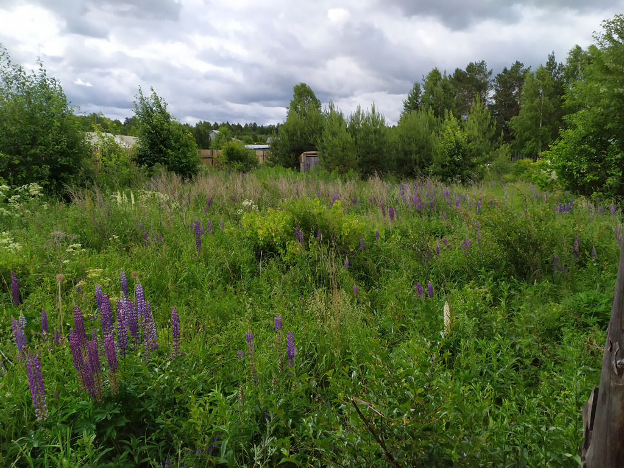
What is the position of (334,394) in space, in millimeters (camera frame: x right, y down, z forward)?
(140, 986, 2244)

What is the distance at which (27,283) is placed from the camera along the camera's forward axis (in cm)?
388

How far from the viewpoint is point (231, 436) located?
1746mm

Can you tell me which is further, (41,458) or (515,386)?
(515,386)

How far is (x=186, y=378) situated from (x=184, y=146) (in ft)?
38.5

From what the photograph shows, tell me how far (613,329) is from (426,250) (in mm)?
3652

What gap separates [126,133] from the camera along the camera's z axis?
50406 mm

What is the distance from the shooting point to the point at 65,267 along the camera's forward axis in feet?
13.8

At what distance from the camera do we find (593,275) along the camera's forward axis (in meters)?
3.78

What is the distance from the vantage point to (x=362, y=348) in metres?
2.72

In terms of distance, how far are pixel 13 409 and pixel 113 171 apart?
34.2 ft

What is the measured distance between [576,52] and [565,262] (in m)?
28.3

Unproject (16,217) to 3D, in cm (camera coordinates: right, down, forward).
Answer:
(-489, -28, 605)

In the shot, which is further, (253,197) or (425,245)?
(253,197)

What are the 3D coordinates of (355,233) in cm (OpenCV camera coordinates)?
(60, 0, 499)

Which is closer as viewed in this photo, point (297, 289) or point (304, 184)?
point (297, 289)

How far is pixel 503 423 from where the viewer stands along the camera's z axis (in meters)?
1.91

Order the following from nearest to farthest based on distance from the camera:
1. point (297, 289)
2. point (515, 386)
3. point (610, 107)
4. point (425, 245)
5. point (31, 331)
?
point (515, 386) → point (31, 331) → point (297, 289) → point (425, 245) → point (610, 107)

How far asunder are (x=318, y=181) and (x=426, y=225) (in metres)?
4.34

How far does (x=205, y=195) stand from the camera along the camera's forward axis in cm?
830

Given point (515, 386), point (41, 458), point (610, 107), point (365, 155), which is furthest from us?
point (365, 155)

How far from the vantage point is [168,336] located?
2.57 m

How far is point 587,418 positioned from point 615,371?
241 millimetres
